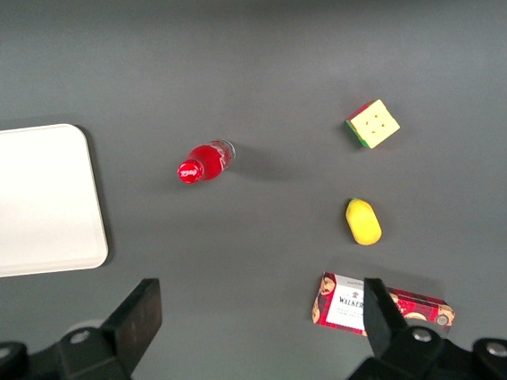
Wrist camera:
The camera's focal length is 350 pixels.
<question>If the coke bottle at <207, 161> were packed so it is in the same image column as the colourful puzzle cube at <371, 123>, would that mean pushing it right?</question>
<answer>yes</answer>
<question>If this photo were flipped left to right, which half would the colourful puzzle cube at <371, 123> appear in, left or right?</question>
<answer>left</answer>
